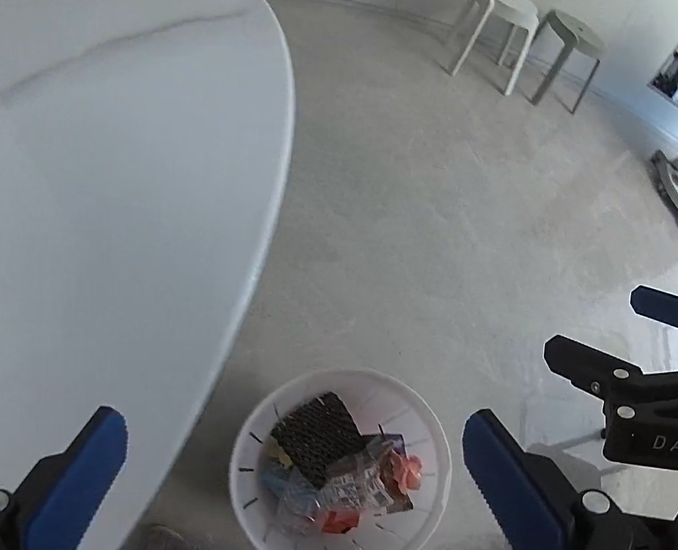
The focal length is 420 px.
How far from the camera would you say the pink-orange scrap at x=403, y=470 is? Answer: 49.9 centimetres
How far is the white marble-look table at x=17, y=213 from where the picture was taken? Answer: 24.3 centimetres
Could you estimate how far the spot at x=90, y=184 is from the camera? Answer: 26.5 centimetres
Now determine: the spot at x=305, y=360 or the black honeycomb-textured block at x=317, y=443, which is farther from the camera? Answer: The spot at x=305, y=360
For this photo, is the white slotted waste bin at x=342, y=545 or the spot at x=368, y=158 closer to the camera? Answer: The white slotted waste bin at x=342, y=545
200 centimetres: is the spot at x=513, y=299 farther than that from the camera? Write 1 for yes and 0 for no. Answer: 0
